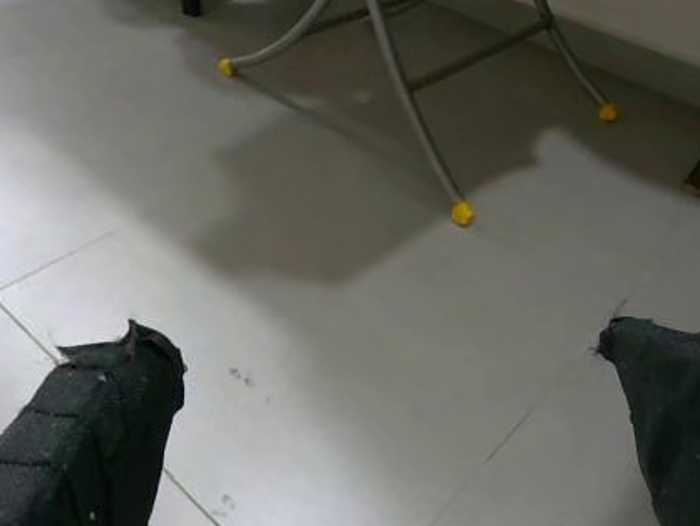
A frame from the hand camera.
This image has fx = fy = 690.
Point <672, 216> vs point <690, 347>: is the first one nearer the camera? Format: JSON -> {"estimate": false}
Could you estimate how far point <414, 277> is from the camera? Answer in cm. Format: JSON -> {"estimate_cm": 90.4}
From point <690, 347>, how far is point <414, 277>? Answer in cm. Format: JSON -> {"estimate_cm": 81.8}
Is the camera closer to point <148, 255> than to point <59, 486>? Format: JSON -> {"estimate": false}
